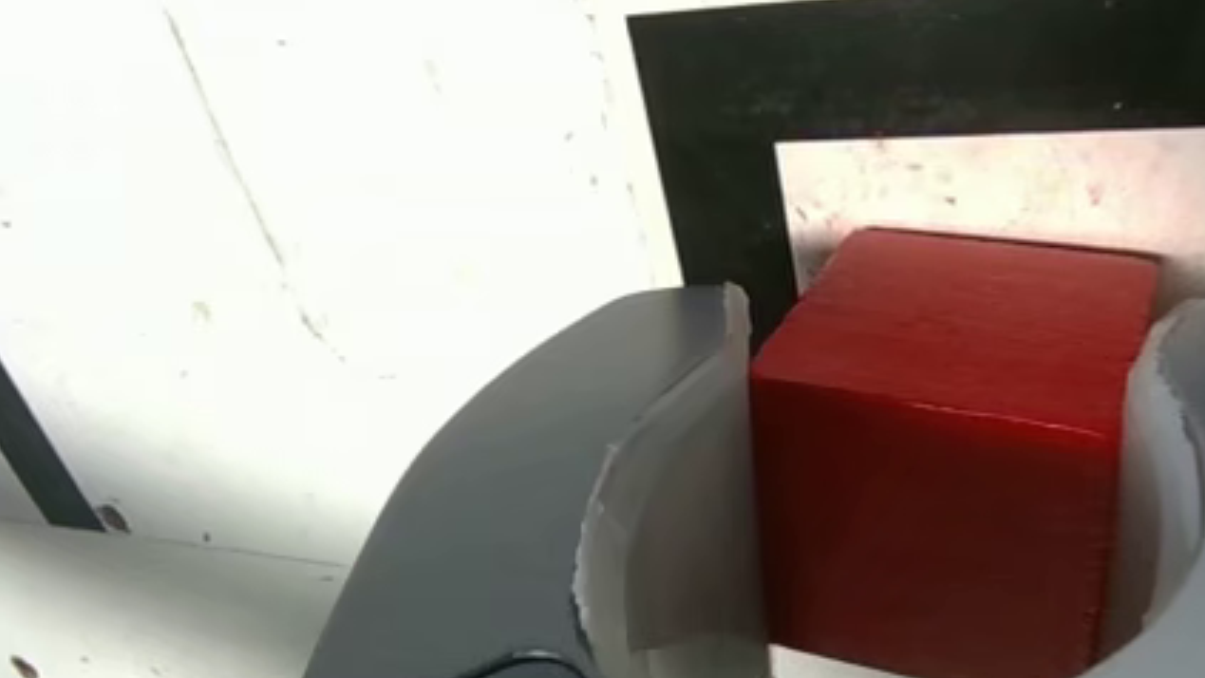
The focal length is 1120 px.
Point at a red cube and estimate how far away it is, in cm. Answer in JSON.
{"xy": [938, 394], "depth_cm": 11.4}
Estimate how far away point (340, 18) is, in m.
0.163
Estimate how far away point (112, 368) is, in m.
0.229
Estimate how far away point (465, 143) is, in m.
0.168
